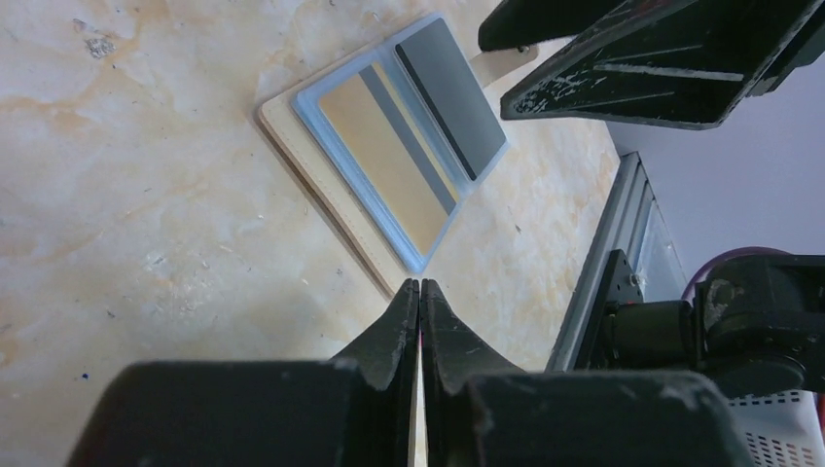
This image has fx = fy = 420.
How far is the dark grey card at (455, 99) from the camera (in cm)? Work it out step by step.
True size ≈ 8.5 cm
Endpoints: (416, 32), (491, 158)
Apparent size = √((491 - 416)² + (158 - 32)²) = 147 px
Distance from the camera = focal length · true size / apparent size = 420 · 8.5 / 147 = 24.3 cm
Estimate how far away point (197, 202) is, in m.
0.14
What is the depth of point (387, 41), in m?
0.22
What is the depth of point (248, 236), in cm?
15.3
